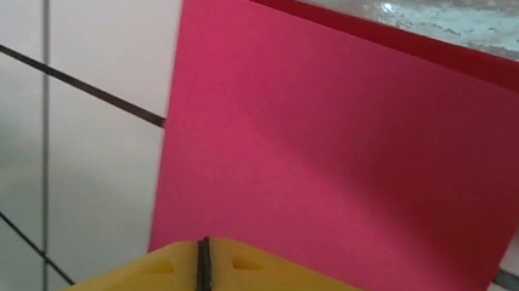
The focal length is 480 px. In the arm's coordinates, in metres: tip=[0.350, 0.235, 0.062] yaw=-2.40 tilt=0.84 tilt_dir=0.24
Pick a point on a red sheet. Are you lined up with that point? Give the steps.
Red sheet: pixel (325, 147)
Spot straight below the gripper: (305, 215)
Offset right in the picture ≈ 0.006 m
Offset up in the picture ≈ 0.018 m
Picture right, in the arm's axes = (cos(yaw), sin(yaw)) = (cos(-2.40), sin(-2.40)) = (-0.737, -0.675)
Picture up, in the arm's axes = (-sin(yaw), cos(yaw)) = (0.675, -0.737)
Move = offset right * picture right + offset up * picture up = 0.006 * (-0.737, -0.675) + 0.018 * (0.675, -0.737) = (0.008, -0.017) m
Target = tip + move = (0.350, 0.235) + (0.008, -0.017) = (0.358, 0.218) m
Length of the move = sqrt(0.008^2 + (-0.017)^2) = 0.019 m
Lined up (within 0.02 m)? 0.019 < 0.02, so yes
